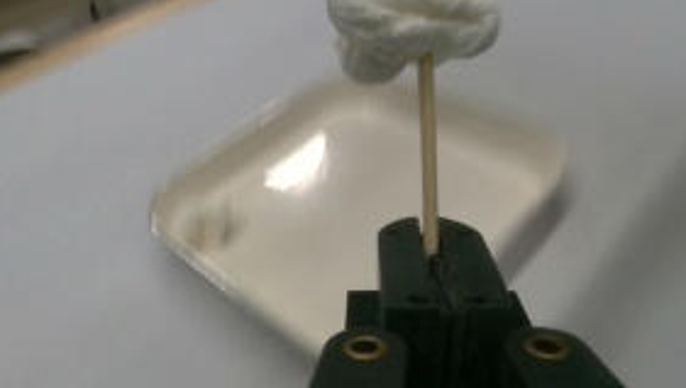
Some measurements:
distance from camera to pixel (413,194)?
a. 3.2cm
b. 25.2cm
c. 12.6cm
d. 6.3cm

b

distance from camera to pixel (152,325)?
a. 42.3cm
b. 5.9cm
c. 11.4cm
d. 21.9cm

d

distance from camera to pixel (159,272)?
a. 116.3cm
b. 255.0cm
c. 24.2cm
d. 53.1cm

c

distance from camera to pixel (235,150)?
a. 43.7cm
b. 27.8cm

b

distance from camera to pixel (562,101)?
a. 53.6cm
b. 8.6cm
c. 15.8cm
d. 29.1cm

d

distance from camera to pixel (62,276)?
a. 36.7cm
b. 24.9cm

b

